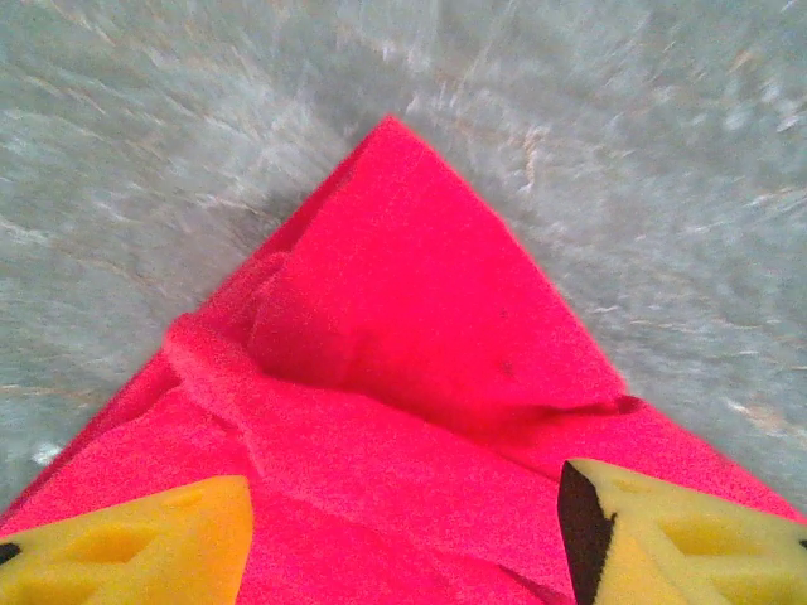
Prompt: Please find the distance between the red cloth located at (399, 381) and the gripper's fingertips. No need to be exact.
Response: About 0.08 meters straight-line.

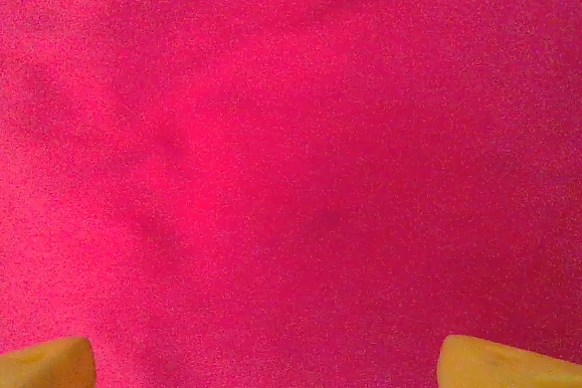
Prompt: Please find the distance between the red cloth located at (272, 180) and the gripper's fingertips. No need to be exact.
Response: About 0.05 meters straight-line.

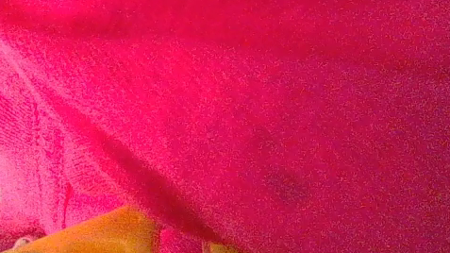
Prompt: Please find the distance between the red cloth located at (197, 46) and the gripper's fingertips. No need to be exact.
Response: About 0.05 meters straight-line.

